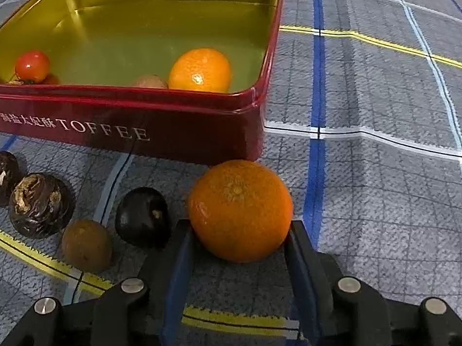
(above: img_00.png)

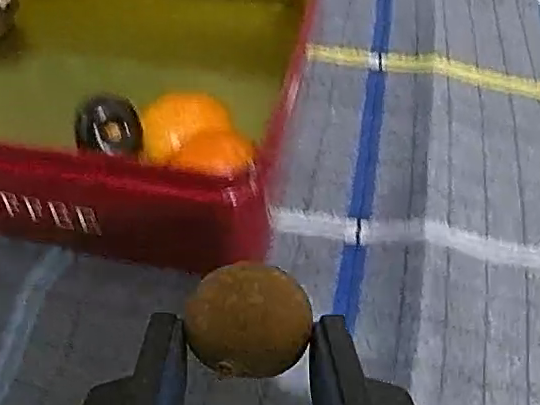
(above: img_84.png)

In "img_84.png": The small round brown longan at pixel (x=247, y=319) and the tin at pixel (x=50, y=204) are 11 cm apart.
